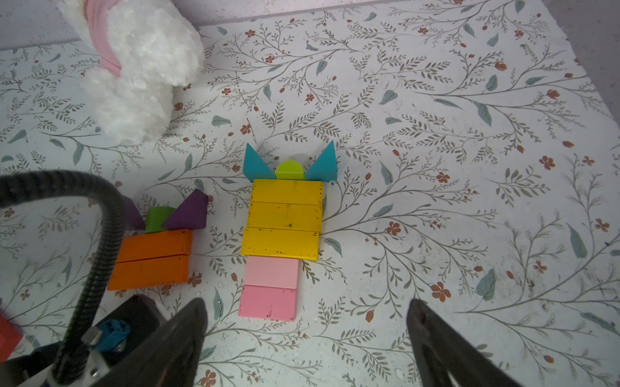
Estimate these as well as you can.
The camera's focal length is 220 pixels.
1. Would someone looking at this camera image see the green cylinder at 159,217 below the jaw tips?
no
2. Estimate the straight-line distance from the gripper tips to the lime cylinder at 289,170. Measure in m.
0.187
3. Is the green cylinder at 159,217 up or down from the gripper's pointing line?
down
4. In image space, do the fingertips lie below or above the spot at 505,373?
above
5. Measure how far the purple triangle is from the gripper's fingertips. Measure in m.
0.221
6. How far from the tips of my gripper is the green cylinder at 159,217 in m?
0.262
